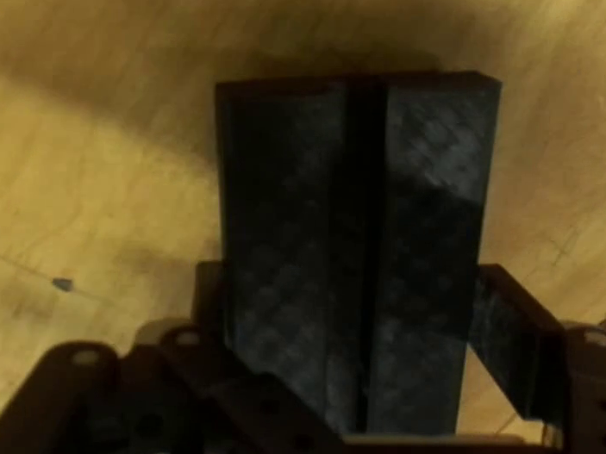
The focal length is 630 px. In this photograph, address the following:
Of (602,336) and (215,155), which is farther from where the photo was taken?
(215,155)

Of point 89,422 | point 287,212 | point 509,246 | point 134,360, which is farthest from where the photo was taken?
point 509,246

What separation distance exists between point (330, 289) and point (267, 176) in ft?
0.119

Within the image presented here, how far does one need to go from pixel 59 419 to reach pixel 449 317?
0.350 feet

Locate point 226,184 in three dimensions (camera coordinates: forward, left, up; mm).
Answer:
(146, 18, 10)

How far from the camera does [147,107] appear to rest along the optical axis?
16.2 centimetres

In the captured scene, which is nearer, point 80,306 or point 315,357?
point 315,357

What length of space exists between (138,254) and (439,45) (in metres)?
0.101

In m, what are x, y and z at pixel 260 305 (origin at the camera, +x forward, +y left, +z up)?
(0.159, 0.011, -0.020)

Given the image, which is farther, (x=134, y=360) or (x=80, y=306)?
(x=80, y=306)

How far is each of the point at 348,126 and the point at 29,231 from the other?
96mm

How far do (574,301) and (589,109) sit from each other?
2.40 inches

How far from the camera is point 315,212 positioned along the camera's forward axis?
15.3cm

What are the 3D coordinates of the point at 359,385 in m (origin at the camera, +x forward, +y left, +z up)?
(0.179, -0.015, -0.044)

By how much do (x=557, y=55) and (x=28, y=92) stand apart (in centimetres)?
13.5

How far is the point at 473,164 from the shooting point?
0.154 meters

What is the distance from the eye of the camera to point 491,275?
160 millimetres

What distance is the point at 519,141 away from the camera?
0.177m

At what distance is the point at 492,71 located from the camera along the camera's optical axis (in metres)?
0.167

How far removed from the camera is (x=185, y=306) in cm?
19.3

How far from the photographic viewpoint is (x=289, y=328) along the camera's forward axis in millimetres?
164

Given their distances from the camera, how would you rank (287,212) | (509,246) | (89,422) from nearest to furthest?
(89,422) → (287,212) → (509,246)

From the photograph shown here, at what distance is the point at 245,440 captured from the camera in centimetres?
8.8
